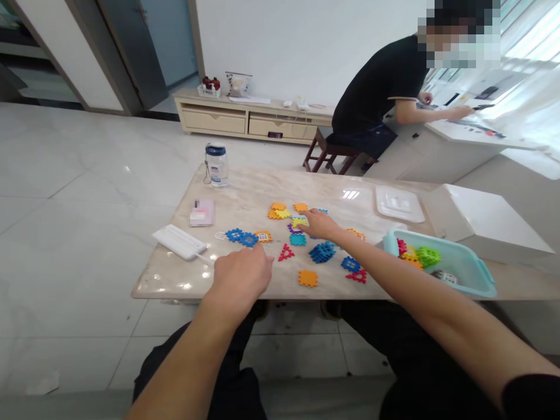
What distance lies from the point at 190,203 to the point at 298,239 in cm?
40.2

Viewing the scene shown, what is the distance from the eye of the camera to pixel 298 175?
88.6 centimetres

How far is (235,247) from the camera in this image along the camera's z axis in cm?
54.7

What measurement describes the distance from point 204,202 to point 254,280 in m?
0.487

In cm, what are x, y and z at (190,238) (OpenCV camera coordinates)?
(-25.7, 10.6, 52.1)

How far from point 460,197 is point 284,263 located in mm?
759

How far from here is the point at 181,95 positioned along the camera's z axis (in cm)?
143.0

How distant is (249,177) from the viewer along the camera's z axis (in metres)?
0.813

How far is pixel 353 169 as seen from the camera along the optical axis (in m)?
1.813

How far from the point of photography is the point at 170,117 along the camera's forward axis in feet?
7.347

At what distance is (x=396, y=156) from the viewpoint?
1.175 meters

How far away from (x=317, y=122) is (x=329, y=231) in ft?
6.045

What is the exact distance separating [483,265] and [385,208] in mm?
365

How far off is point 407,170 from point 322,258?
37.22 inches

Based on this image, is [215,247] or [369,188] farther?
[369,188]

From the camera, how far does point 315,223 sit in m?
0.499

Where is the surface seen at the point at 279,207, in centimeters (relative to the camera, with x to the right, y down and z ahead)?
(-0.4, -1.5, 69.2)

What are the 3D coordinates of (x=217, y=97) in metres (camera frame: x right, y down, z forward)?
(-0.529, -1.255, 1.497)

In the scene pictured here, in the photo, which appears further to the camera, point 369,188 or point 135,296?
point 369,188

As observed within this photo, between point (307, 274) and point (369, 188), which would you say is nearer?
point (307, 274)

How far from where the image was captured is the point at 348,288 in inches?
20.62
